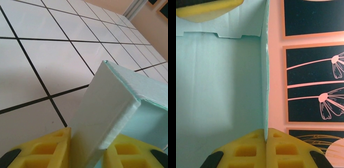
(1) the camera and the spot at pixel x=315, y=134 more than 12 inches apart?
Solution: Yep.
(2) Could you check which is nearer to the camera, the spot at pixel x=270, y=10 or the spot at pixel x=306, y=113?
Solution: spot at pixel x=270, y=10
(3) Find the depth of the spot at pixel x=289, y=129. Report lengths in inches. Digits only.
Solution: 23.9
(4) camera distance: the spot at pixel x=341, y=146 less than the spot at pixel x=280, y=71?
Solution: Nope.
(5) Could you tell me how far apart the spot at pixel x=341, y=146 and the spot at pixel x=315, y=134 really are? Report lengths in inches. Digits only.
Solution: 5.0
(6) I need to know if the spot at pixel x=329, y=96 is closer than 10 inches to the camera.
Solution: Nope.
